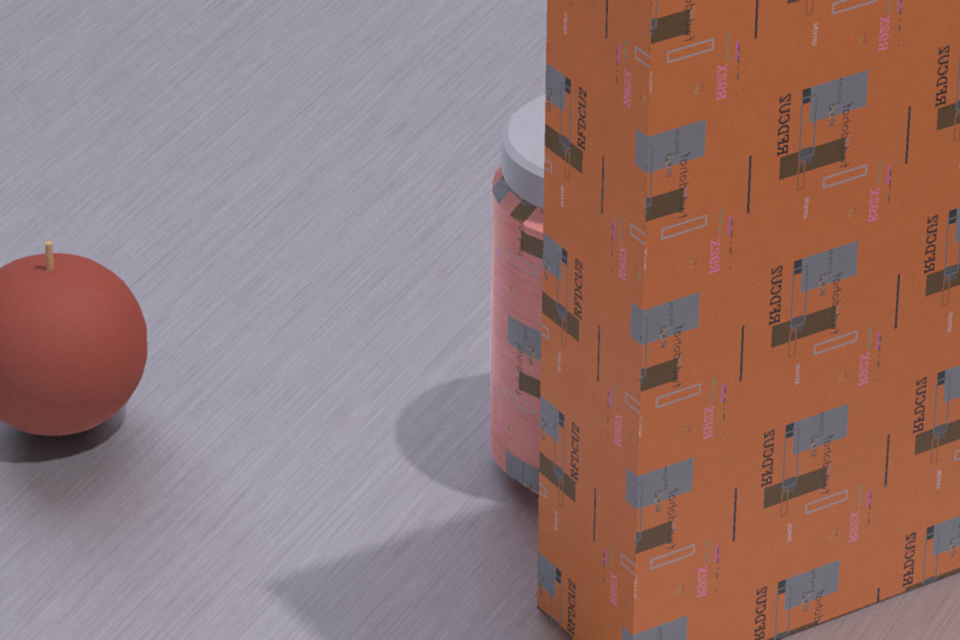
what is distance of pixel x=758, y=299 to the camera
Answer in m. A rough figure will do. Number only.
1.3
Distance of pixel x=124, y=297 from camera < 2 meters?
Yes.
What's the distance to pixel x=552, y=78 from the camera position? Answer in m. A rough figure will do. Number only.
1.3
